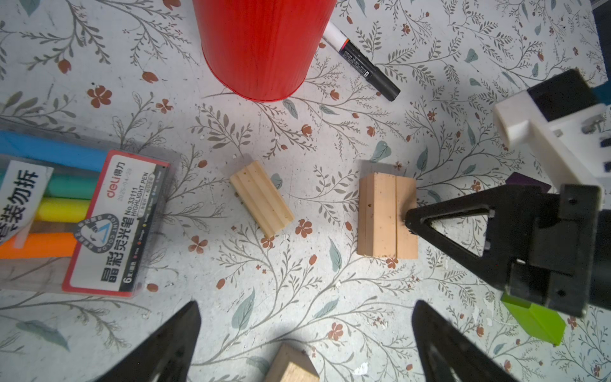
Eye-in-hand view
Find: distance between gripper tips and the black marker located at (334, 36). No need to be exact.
About 10 inches.

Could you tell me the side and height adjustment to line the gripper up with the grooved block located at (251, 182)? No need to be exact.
Left by 2 inches and up by 0 inches.

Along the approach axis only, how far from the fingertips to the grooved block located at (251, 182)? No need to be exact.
About 4 inches.

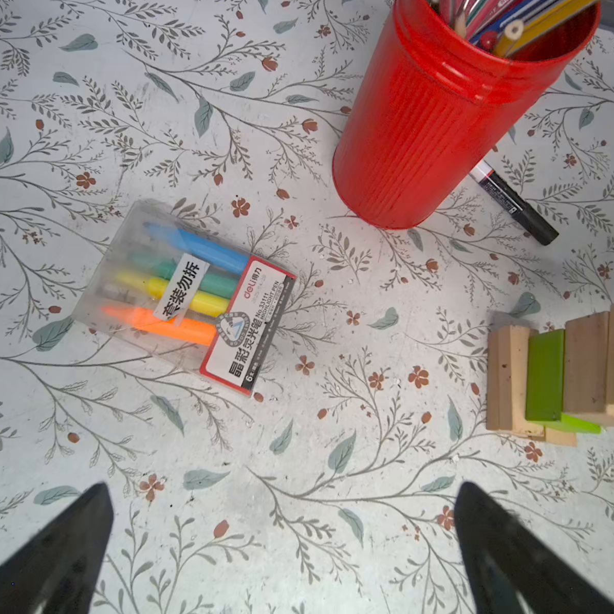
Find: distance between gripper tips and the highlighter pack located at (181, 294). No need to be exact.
About 7 inches.

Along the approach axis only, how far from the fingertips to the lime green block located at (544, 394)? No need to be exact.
About 5 inches.

